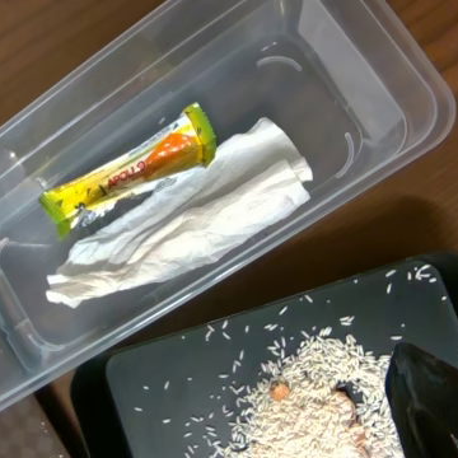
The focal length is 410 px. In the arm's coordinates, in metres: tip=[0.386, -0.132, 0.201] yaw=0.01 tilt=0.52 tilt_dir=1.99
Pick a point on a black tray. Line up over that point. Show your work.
Black tray: pixel (440, 312)
Where the gripper would land: (243, 287)
Offset right in the image ≈ 0.129 m
Offset up in the image ≈ -0.011 m
Image right, in the arm's axes = (cos(yaw), sin(yaw)) = (cos(0.01), sin(0.01)) = (1.000, 0.010)
Image up, in the arm's axes = (-sin(yaw), cos(yaw)) = (-0.010, 1.000)
Move = offset right × image right + offset up × image up = 0.129 × (1.000, 0.010) + (-0.011) × (-0.010, 1.000) = (0.129, -0.010) m
Target = tip + move = (0.386, -0.132) + (0.129, -0.010) = (0.515, -0.142) m
Distance to move = √(0.129² + (-0.010)²) = 0.129 m
Lined up already (within 0.02 m)? 0.129 ≥ 0.02, so no
